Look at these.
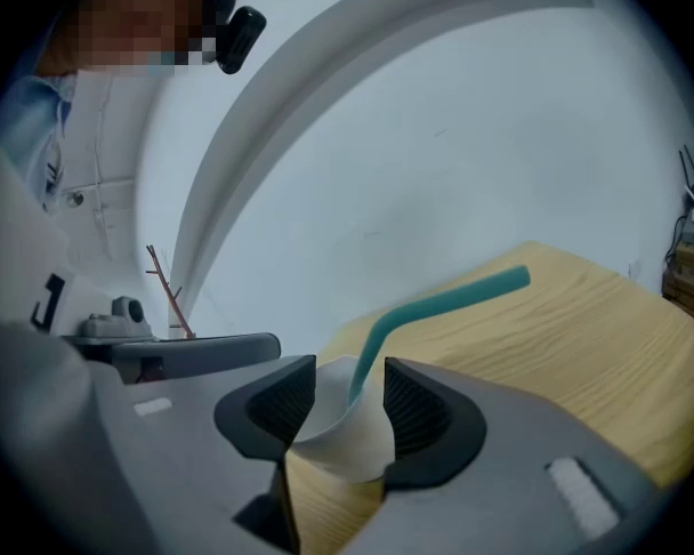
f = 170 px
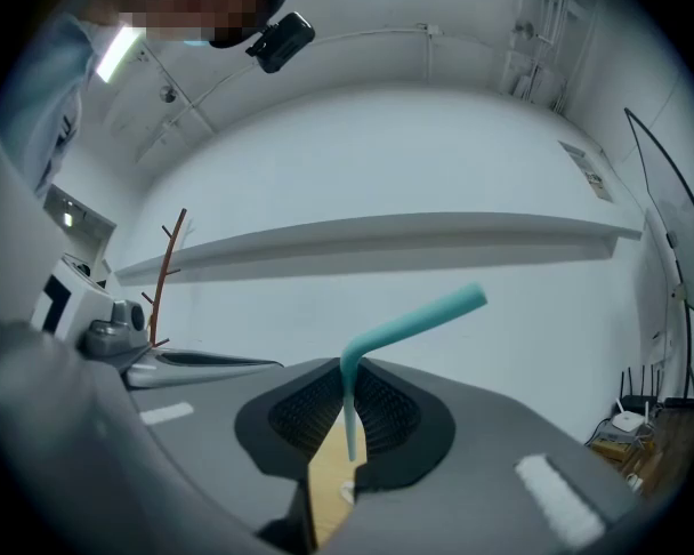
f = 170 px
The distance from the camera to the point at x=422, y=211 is 53 cm.
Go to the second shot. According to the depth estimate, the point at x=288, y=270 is 74 cm from the camera.
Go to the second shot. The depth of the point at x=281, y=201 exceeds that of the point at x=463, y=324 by 11 cm.
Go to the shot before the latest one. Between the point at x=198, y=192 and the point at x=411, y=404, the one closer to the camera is the point at x=411, y=404.
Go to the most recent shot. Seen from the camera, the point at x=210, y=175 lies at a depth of 85 cm.
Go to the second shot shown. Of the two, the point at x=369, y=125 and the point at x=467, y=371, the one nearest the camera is the point at x=467, y=371.
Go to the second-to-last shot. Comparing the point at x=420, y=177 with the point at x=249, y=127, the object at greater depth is the point at x=249, y=127.
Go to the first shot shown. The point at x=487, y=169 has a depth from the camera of 28 cm.
